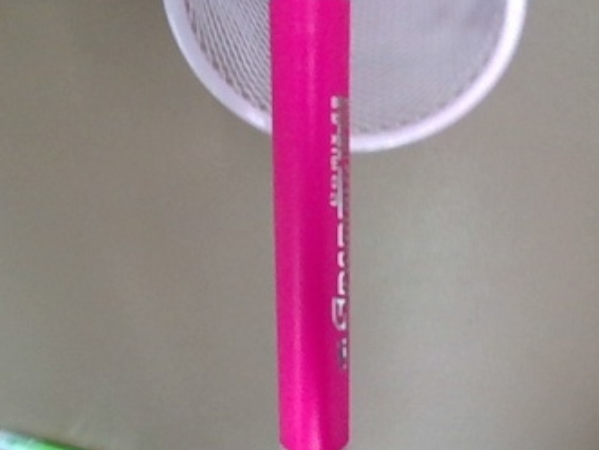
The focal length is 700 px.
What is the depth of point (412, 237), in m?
0.37
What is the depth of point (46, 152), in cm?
33.4
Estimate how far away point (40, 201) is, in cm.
35.9
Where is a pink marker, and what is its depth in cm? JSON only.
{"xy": [309, 0], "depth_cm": 12.0}
